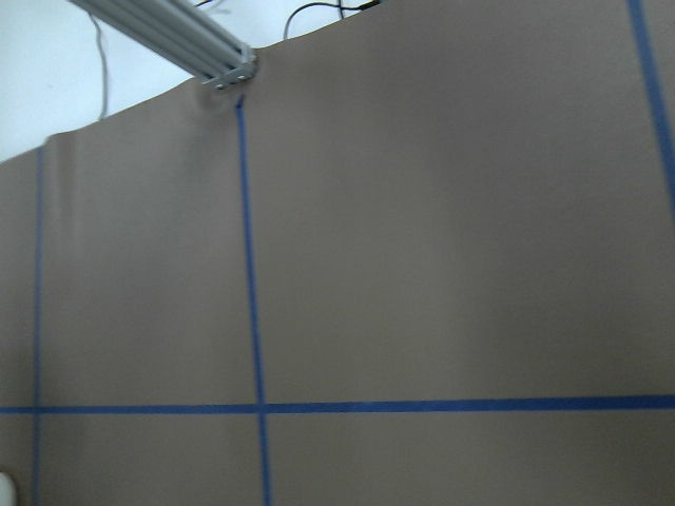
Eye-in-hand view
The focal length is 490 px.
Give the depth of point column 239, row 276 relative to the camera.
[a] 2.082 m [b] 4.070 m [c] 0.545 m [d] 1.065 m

[c]

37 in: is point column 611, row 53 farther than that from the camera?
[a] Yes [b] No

[b]

